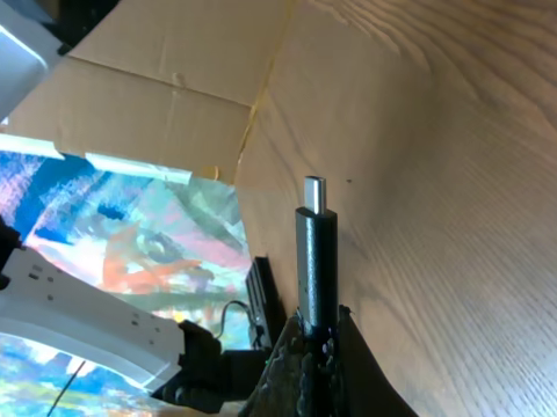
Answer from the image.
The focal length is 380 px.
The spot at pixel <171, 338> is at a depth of 42.4 centimetres.
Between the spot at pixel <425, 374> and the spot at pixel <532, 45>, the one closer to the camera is the spot at pixel <532, 45>.
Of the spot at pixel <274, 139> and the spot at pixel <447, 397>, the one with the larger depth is the spot at pixel <274, 139>.
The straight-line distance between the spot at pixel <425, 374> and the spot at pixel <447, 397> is 2.5 centimetres.
